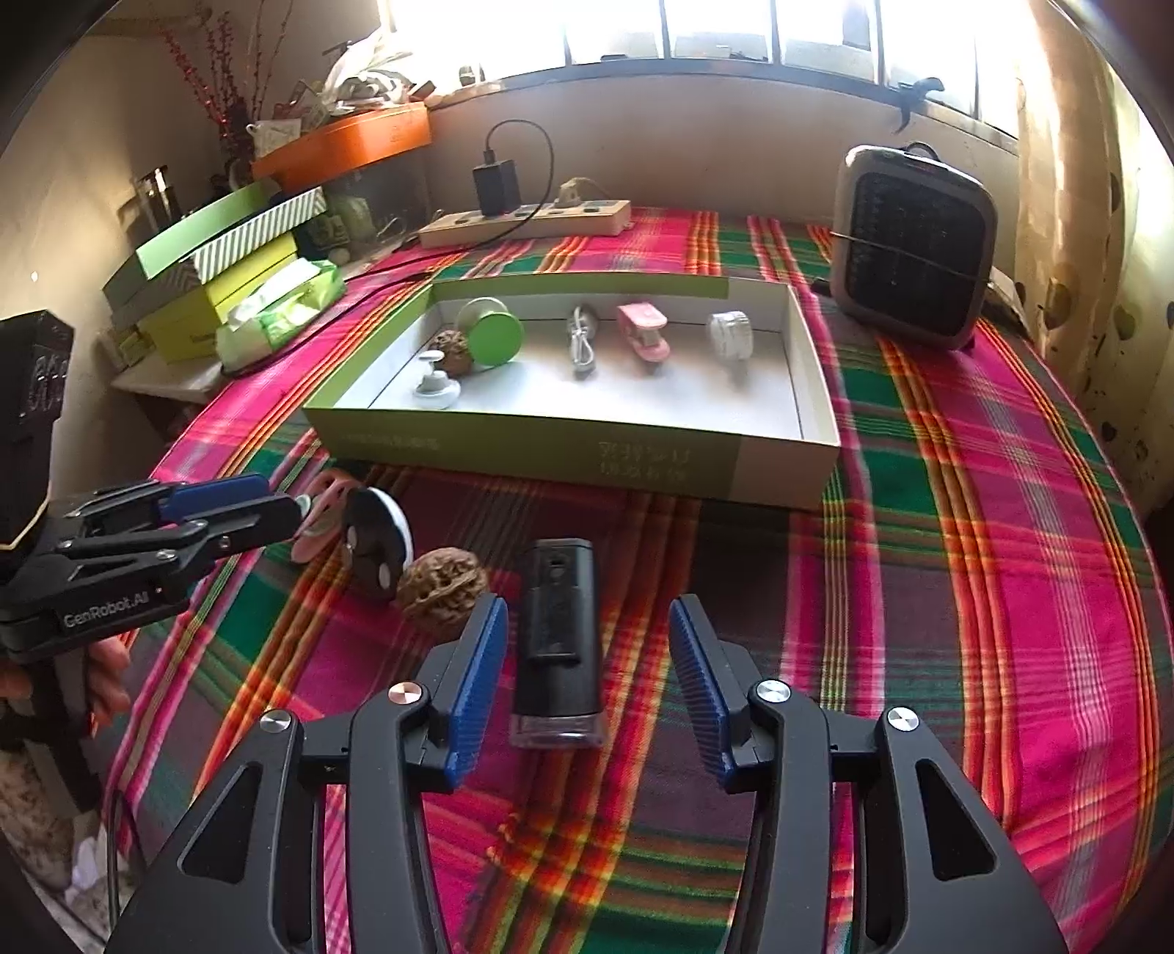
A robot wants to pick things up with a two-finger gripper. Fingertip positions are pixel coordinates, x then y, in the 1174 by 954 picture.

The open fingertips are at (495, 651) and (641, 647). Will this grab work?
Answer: Yes

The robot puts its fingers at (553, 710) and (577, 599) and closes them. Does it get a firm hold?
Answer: No

